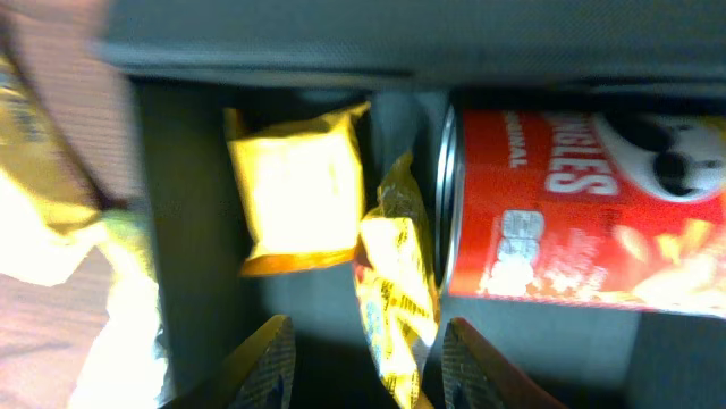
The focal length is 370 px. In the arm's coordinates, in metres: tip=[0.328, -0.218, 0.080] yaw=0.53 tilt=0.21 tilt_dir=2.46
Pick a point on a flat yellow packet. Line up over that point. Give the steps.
Flat yellow packet: at (298, 189)
Where the gripper would land: (373, 259)
Offset right in the image ≈ -0.030 m
Offset up in the image ≈ 0.026 m
Image right, in the arm's axes = (cos(yaw), sin(yaw)) = (cos(0.53), sin(0.53)) = (0.863, 0.506)
Image up, in the arm's axes = (-sin(yaw), cos(yaw)) = (-0.506, 0.863)
Move = offset right × image right + offset up × image up = -0.030 × (0.863, 0.506) + 0.026 × (-0.506, 0.863) = (-0.039, 0.007) m
Target = tip + move = (0.328, -0.218) + (-0.039, 0.007) = (0.289, -0.211) m
Distance to move = √((-0.039)² + 0.007²) = 0.040 m
Lined up before moving (within 0.02 m)? 0.040 ≥ 0.02, so no
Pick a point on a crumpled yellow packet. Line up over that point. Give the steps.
Crumpled yellow packet: at (397, 274)
Where the gripper would land: (373, 259)
Offset right in the image ≈ 0.010 m
Offset up in the image ≈ -0.005 m
Image right, in the arm's axes = (cos(yaw), sin(yaw)) = (cos(0.53), sin(0.53)) = (0.863, 0.506)
Image up, in the arm's axes = (-sin(yaw), cos(yaw)) = (-0.506, 0.863)
Move = offset right × image right + offset up × image up = 0.010 × (0.863, 0.506) + (-0.005) × (-0.506, 0.863) = (0.011, 0.001) m
Target = tip + move = (0.328, -0.218) + (0.011, 0.001) = (0.339, -0.217) m
Distance to move = √(0.011² + 0.001²) = 0.011 m
Lined up before moving (within 0.02 m)? 0.011 < 0.02, so yes
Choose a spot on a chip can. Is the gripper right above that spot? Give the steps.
Chip can: at (567, 216)
Where the gripper would land: (373, 259)
Offset right in the image ≈ 0.055 m
Offset up in the image ≈ 0.028 m
Image right, in the arm's axes = (cos(yaw), sin(yaw)) = (cos(0.53), sin(0.53)) = (0.863, 0.506)
Image up, in the arm's axes = (-sin(yaw), cos(yaw)) = (-0.506, 0.863)
Move = offset right × image right + offset up × image up = 0.055 × (0.863, 0.506) + 0.028 × (-0.506, 0.863) = (0.033, 0.052) m
Target = tip + move = (0.328, -0.218) + (0.033, 0.052) = (0.361, -0.166) m
Distance to move = √(0.033² + 0.052²) = 0.062 m
Lined up (within 0.02 m)? 0.062 ≥ 0.02, so no
